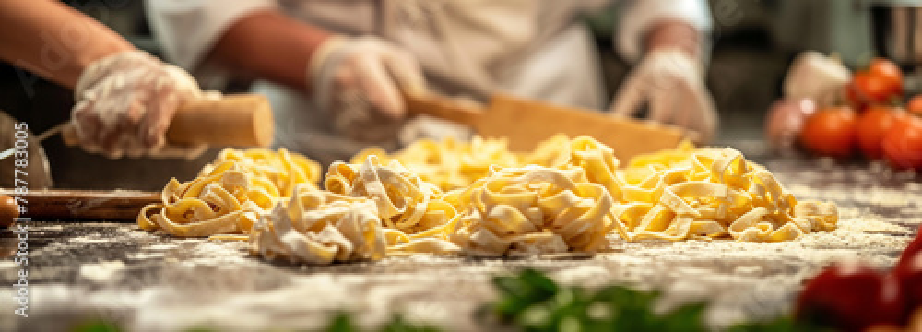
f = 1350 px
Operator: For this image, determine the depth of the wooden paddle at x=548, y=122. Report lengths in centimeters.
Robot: The wooden paddle at x=548, y=122 is at a depth of 126.9 centimeters.
